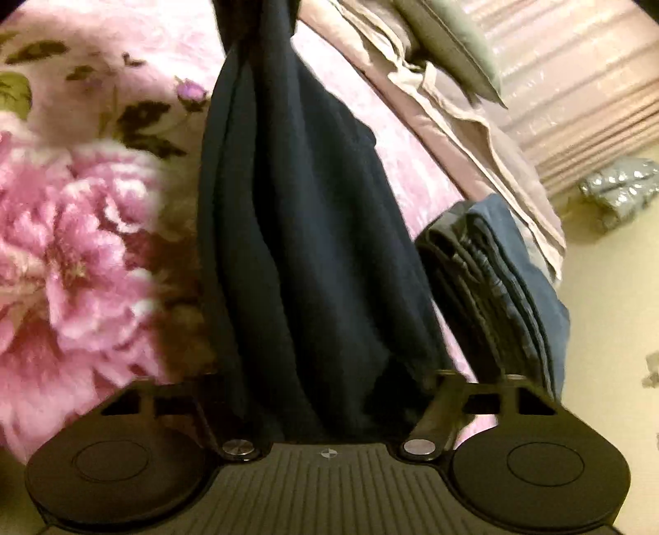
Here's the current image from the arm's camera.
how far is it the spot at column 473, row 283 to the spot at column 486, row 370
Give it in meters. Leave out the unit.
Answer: 0.126
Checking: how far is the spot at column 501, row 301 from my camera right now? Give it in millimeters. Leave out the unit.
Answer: 334
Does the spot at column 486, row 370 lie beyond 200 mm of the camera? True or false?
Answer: True.
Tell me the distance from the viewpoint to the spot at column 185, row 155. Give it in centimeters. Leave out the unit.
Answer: 19.5
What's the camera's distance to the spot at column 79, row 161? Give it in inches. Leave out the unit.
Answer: 5.3
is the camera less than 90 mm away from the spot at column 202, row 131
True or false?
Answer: False.
